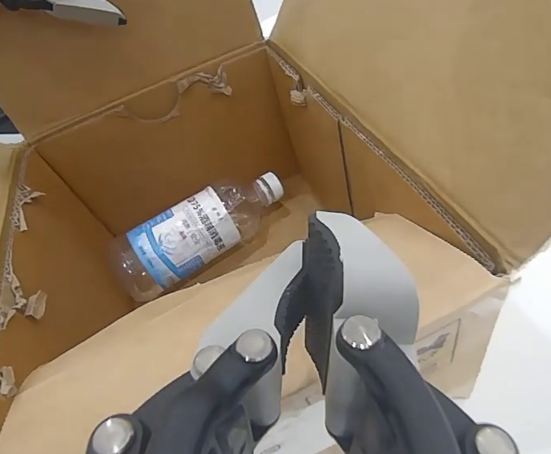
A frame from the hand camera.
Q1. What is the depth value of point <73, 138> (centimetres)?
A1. 34.9 cm

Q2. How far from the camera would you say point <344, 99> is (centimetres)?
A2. 26.6 cm

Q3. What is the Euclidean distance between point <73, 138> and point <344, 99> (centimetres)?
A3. 23.7 cm

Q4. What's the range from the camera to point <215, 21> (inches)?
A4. 13.5 in

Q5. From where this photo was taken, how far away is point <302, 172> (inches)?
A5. 17.3 in

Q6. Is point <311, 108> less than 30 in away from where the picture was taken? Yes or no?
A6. yes

